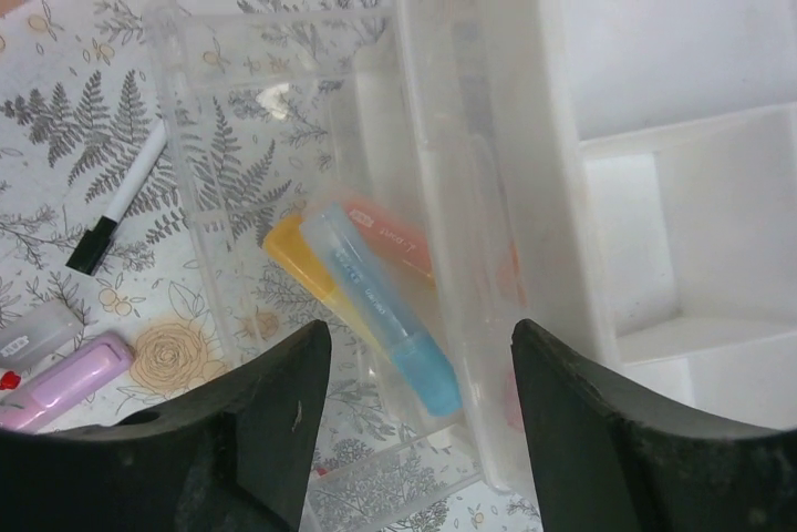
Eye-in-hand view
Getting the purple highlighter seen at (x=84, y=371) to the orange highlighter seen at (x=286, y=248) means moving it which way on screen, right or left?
right
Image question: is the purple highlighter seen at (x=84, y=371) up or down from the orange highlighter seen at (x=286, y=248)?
down
